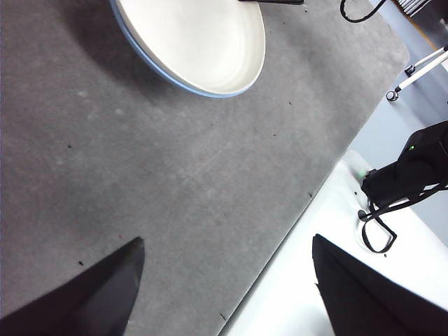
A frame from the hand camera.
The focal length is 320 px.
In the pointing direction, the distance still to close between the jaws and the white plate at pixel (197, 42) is 31.4 centimeters.
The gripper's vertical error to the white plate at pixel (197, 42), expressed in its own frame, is 7.9 centimeters up.
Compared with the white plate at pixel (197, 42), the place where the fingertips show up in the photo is lower.
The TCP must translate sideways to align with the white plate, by 4.0 centimeters left.
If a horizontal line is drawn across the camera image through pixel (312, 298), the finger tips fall above it.
